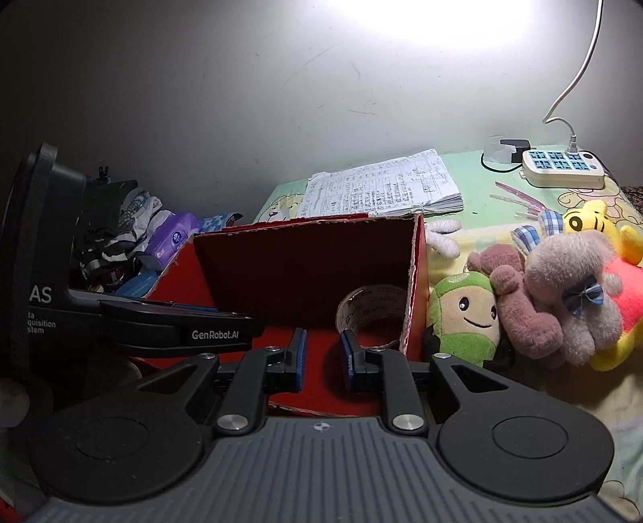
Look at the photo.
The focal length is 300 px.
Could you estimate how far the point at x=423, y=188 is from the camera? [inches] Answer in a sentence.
The camera is separated from the point at x=423, y=188 by 18.7 inches.

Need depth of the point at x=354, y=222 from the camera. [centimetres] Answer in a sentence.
From the lens, the point at x=354, y=222 is about 28.4 centimetres away.

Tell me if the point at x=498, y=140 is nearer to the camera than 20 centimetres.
No

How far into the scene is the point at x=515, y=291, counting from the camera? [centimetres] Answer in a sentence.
The point at x=515, y=291 lies at roughly 22.7 centimetres from the camera.

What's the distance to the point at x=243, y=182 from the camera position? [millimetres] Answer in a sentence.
The point at x=243, y=182 is at a depth of 742 millimetres.

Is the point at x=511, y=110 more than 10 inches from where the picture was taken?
Yes

